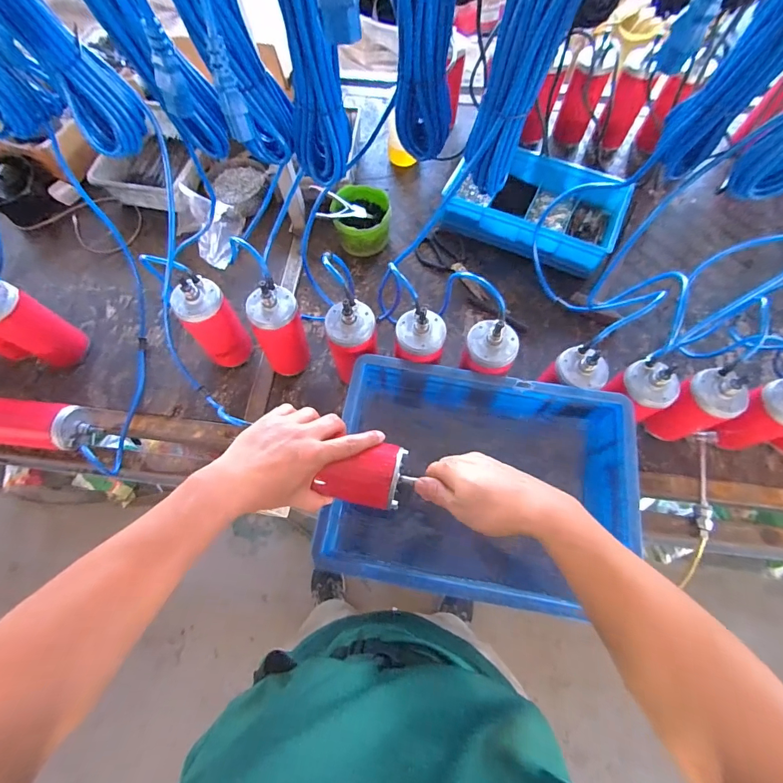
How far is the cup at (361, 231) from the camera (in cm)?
80.1
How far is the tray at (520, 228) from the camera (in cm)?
82.1
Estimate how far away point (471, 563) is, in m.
0.503
